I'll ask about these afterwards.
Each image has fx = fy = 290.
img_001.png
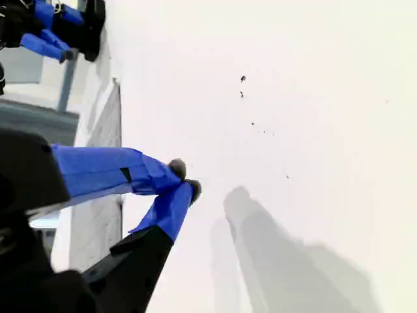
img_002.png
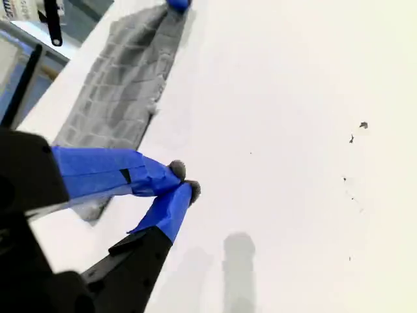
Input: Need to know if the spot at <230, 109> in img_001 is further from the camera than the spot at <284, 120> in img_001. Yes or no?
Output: yes
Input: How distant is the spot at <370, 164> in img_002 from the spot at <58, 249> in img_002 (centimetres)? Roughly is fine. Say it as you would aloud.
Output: twenty-eight centimetres
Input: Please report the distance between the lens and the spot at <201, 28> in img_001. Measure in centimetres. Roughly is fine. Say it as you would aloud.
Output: twenty-one centimetres
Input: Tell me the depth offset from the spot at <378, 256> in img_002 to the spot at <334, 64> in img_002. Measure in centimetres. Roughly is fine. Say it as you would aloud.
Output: five centimetres
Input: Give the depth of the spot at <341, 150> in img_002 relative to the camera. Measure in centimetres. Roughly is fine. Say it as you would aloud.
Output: fifteen centimetres
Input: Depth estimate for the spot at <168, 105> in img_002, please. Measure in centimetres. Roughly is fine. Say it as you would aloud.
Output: twenty-six centimetres
